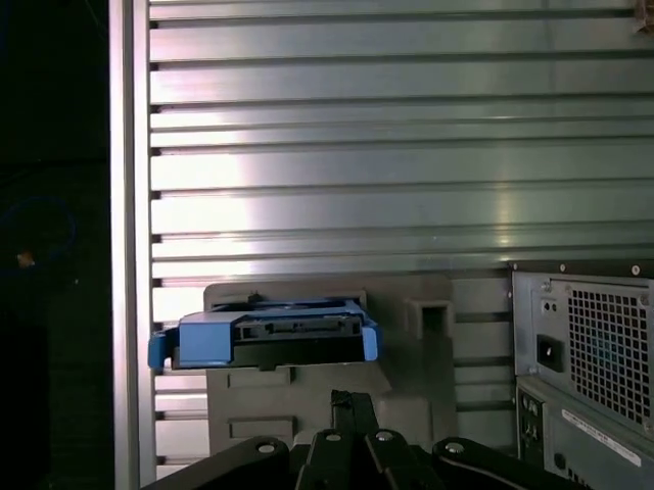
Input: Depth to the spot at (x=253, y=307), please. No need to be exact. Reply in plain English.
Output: Looks like 31cm.
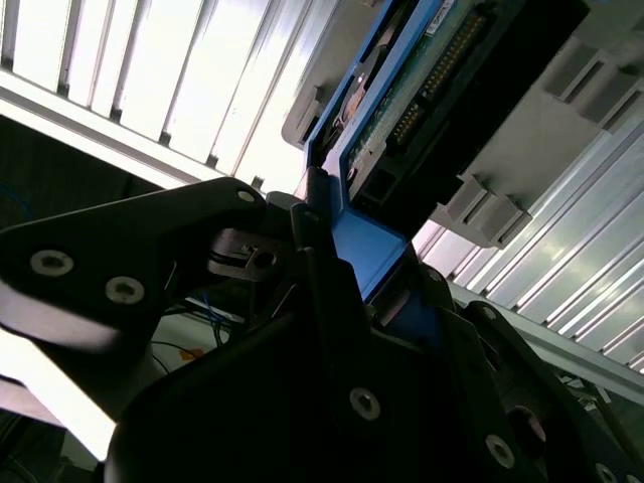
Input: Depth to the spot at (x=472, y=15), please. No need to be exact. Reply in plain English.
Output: Looks like 10cm.
